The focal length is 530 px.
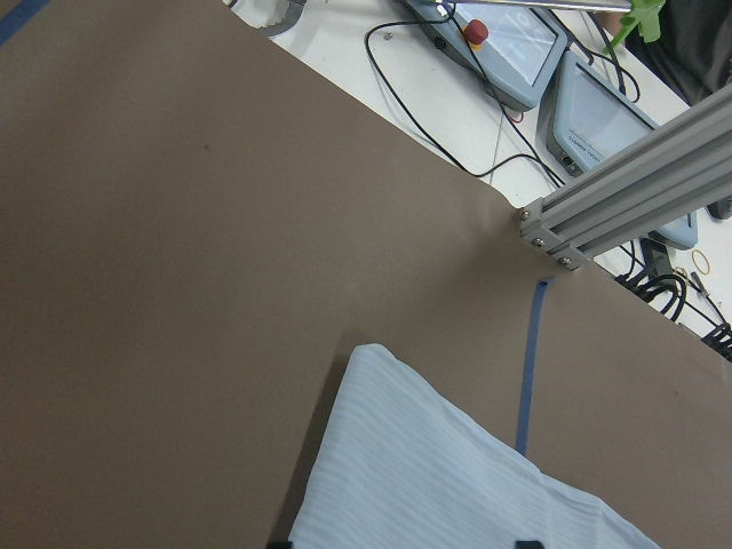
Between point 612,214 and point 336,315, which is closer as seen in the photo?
point 336,315

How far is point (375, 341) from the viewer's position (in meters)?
0.34

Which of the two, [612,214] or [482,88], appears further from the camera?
[482,88]

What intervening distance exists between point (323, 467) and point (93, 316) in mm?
141

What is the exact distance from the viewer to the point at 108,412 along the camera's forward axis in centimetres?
24.6

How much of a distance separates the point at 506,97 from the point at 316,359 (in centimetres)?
51.9

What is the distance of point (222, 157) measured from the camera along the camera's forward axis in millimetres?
329

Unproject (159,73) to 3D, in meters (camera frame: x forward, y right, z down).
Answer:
(0.328, -0.128, -0.126)

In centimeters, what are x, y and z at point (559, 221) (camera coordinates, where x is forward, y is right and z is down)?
(42.4, 15.4, -4.5)

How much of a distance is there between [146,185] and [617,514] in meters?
0.40

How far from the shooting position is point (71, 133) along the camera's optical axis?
285 millimetres

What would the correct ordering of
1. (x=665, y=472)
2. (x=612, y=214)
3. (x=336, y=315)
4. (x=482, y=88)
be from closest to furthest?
(x=336, y=315) < (x=612, y=214) < (x=665, y=472) < (x=482, y=88)

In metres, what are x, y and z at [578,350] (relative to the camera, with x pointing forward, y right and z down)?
(0.440, 0.175, 0.060)

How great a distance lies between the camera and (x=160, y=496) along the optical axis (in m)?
0.24

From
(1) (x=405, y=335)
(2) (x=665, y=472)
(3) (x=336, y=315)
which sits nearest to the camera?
(3) (x=336, y=315)

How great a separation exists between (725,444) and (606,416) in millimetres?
177

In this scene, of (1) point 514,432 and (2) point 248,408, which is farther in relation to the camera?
(1) point 514,432

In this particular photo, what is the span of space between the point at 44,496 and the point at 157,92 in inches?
8.98

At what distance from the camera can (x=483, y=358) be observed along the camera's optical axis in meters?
0.38

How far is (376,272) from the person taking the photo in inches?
14.14

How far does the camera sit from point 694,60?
4.129 feet

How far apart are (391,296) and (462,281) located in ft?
0.23

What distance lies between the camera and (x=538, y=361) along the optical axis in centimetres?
40.9
